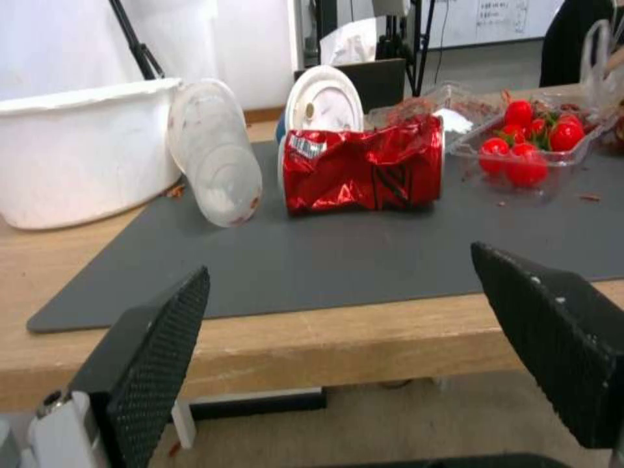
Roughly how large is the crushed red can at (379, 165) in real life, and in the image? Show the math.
True span ≈ 13.0 cm
Edges: (279, 178), (443, 158)
Apparent span = √((443 − 279)² + (178 − 158)²) = 165 px
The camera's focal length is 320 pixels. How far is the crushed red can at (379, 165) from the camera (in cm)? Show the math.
Depth = focal length × true span ÷ apparent span = 320 × 13.0 ÷ 165 = 25.2 cm
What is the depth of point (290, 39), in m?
0.69
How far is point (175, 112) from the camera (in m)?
0.34
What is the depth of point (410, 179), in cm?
25.6
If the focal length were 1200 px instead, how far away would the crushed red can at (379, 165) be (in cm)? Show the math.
Depth = focal length × true span ÷ apparent span = 1200 × 13.0 ÷ 165 = 94.5 cm
